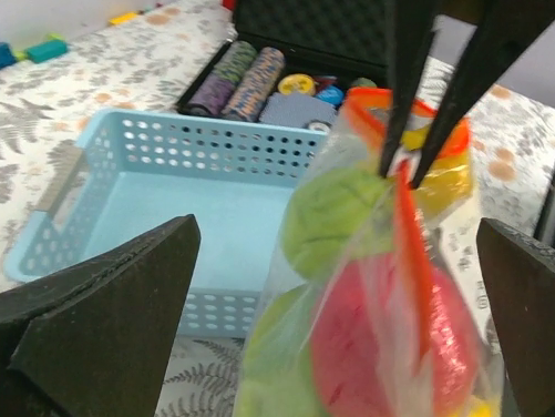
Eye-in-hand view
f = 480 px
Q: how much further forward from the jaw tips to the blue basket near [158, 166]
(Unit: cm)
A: approx. 26.3 cm
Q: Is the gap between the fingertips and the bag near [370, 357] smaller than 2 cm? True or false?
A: false
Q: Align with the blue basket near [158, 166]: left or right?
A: left
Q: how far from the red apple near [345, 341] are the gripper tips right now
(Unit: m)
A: approx. 0.058 m
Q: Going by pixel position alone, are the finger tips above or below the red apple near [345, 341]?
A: above
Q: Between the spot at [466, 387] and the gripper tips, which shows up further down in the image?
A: the spot at [466, 387]
